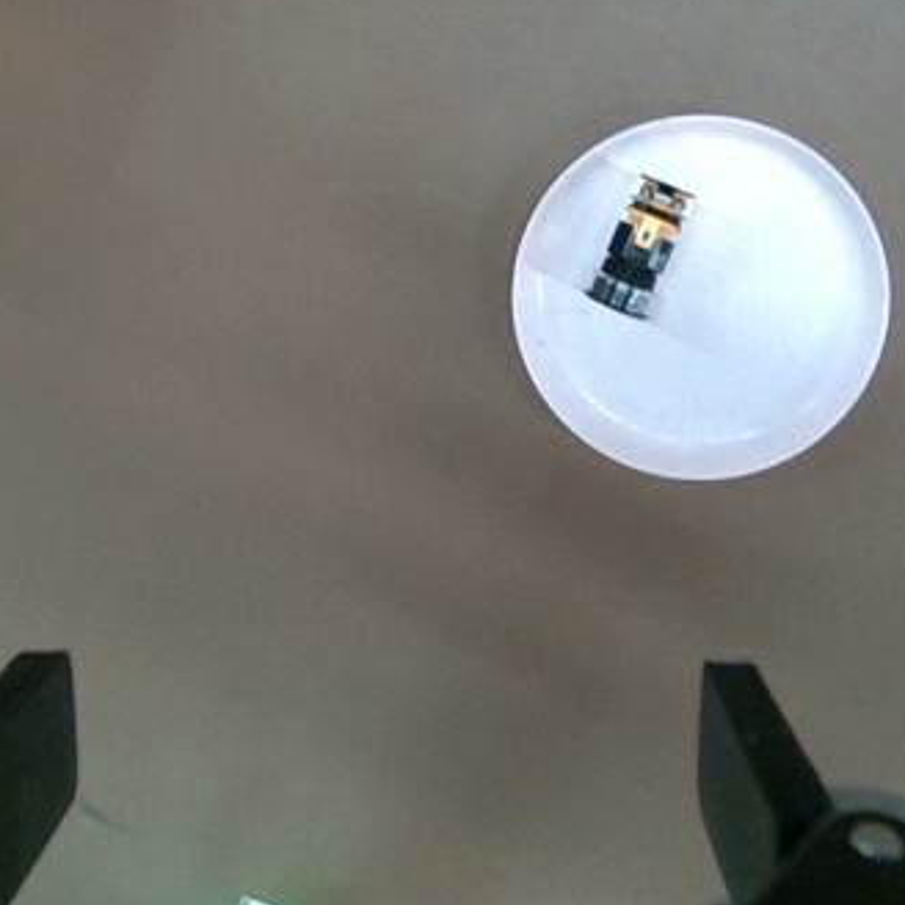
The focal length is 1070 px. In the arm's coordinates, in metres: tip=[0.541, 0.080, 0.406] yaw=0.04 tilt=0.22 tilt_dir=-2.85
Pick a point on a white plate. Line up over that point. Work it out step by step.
White plate: at (751, 360)
Going straight down, the gripper lands at: (602, 282)
Gap right in the picture ≈ 0.076 m
Gap up in the picture ≈ -0.039 m
Picture right, in the arm's axes = (cos(yaw), sin(yaw)) = (cos(0.04), sin(0.04)) = (0.999, 0.040)
Picture up, in the arm's axes = (-sin(yaw), cos(yaw)) = (-0.040, 0.999)
Move = gap right * picture right + gap up * picture up = 0.076 * (0.999, 0.040) + (-0.039) * (-0.040, 0.999) = (0.077, -0.036) m
New position = tip + move = (0.541, 0.080) + (0.077, -0.036) = (0.618, 0.044) m
Length of the move = sqrt(0.077^2 + (-0.036)^2) = 0.085 m
Already lined up (within 0.02 m)? 0.085 >= 0.02, so no
